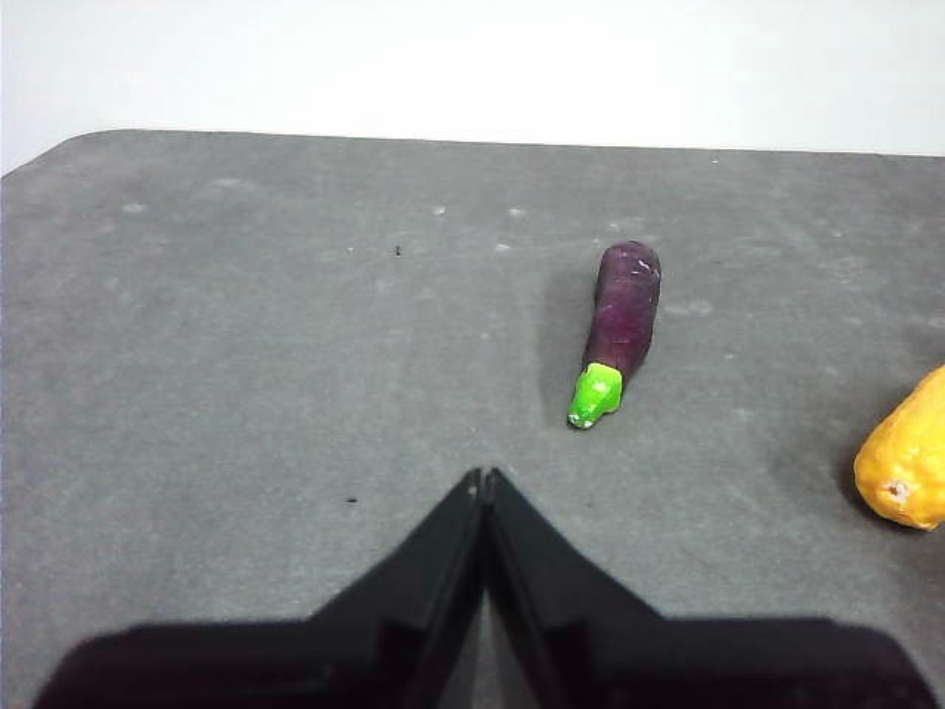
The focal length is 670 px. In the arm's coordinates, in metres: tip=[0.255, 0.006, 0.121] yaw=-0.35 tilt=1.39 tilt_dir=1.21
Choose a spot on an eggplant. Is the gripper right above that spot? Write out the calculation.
Eggplant: at (620, 330)
Spot straight below the gripper: below the image
Error right in the image ~ 0.074 m
Error up in the image ~ 0.205 m
Image right, in the arm's axes = (cos(yaw), sin(yaw)) = (cos(-0.35), sin(-0.35)) = (0.939, -0.343)
Image up, in the arm's axes = (-sin(yaw), cos(yaw)) = (0.343, 0.939)
Move = error right * image right + error up * image up = 0.074 * (0.939, -0.343) + 0.205 * (0.343, 0.939) = (0.140, 0.167) m
Target = tip + move = (0.255, 0.006) + (0.140, 0.167) = (0.395, 0.173) m
Length of the move = sqrt(0.140**2 + 0.167**2) = 0.218 m
Lined up (within 0.02 m)? 0.218 >= 0.02, so no
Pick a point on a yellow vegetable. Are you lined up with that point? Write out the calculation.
Yellow vegetable: at (908, 460)
Spot straight below the gripper: below the image
Error right in the image ~ 0.172 m
Error up in the image ~ 0.109 m
Image right, in the arm's axes = (cos(yaw), sin(yaw)) = (cos(-0.35), sin(-0.35)) = (0.939, -0.343)
Image up, in the arm's axes = (-sin(yaw), cos(yaw)) = (0.343, 0.939)
Move = error right * image right + error up * image up = 0.172 * (0.939, -0.343) + 0.109 * (0.343, 0.939) = (0.199, 0.043) m
Target = tip + move = (0.255, 0.006) + (0.199, 0.043) = (0.454, 0.049) m
Length of the move = sqrt(0.199**2 + 0.043**2) = 0.204 m
Lined up (within 0.02 m)? 0.204 >= 0.02, so no
